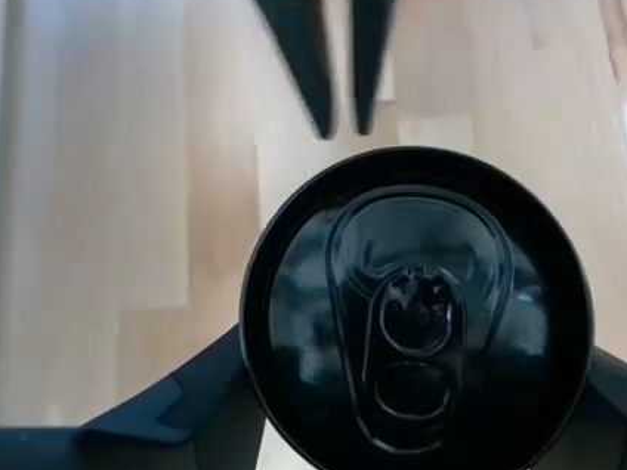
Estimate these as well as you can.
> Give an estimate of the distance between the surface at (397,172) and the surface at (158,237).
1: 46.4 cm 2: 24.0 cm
2
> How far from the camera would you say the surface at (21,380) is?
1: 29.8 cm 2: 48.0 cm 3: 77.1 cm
1
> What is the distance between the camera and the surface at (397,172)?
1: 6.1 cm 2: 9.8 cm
2
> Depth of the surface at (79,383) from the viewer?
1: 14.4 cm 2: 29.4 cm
2
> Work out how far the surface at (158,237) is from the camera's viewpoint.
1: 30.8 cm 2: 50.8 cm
1
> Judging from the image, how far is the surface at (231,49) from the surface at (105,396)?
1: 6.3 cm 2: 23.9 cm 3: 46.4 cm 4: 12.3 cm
2
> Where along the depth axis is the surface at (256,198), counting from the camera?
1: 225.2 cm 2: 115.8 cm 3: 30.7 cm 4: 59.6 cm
3
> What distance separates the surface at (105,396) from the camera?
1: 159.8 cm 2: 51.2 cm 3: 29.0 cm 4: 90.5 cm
3
